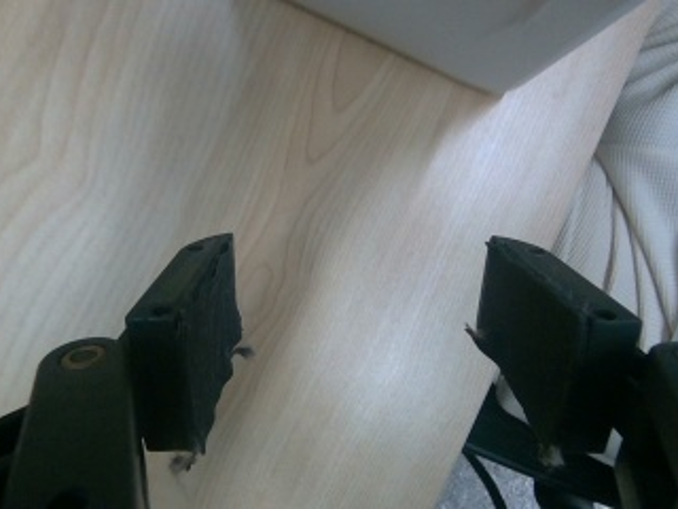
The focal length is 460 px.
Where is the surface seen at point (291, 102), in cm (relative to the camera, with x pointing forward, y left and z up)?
(22.1, 2.3, 7.3)

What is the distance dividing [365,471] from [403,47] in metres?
0.20

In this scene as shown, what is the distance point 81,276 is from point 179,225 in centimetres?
5.1

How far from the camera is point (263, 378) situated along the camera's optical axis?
216mm

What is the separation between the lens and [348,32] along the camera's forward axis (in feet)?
0.74

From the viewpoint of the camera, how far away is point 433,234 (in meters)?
0.23

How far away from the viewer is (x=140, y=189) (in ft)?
0.69

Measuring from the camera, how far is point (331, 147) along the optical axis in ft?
0.73

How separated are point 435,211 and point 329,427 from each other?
116 millimetres

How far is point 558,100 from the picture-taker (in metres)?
0.24

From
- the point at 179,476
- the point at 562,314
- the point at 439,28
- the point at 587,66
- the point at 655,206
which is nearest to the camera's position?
the point at 562,314

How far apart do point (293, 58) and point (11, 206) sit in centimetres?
15.0

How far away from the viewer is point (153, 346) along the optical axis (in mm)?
70

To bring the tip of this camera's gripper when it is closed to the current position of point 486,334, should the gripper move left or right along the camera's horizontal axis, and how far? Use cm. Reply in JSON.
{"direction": "right", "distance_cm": 2.9}

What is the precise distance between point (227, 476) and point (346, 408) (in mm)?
64

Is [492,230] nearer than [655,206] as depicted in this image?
Yes

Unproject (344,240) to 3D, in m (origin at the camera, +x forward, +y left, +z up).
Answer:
(0.222, -0.002, 0.007)

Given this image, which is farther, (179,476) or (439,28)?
(179,476)

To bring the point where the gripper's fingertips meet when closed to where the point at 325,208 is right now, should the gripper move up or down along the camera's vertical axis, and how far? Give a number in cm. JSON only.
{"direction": "up", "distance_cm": 2.9}

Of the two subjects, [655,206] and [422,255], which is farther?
[655,206]

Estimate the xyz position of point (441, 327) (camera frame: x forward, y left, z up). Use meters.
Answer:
(0.226, -0.050, -0.036)

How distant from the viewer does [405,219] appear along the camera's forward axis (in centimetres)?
22.5

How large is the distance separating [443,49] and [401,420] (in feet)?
0.56

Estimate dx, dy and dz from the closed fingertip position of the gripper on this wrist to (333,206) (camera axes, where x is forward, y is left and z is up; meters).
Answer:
(0.108, 0.007, 0.030)

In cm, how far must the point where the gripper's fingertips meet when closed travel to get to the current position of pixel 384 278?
11.1

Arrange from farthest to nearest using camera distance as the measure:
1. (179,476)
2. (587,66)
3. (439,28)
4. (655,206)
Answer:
(655,206), (587,66), (179,476), (439,28)

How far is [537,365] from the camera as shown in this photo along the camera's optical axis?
0.09 m
